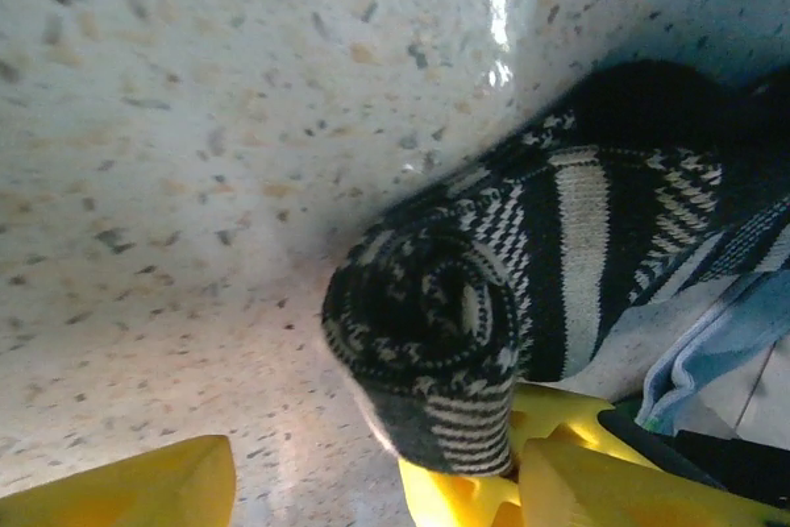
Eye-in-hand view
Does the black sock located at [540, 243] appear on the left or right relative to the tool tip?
Confirmed: right.

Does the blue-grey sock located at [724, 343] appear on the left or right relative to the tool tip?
Confirmed: right.

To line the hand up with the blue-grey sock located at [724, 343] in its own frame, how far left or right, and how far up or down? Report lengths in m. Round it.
Go 0.17 m right and 0.07 m down.

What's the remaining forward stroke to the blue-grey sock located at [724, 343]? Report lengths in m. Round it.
Around 0.14 m forward.

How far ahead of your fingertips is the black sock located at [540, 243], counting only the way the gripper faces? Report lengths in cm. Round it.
I'd say 4 cm.

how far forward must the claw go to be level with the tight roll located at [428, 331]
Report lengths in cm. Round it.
The tight roll located at [428, 331]: 1 cm.

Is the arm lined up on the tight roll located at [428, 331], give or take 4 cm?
Yep.

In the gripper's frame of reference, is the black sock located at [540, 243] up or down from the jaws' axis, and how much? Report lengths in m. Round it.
You'd move 0.03 m up.

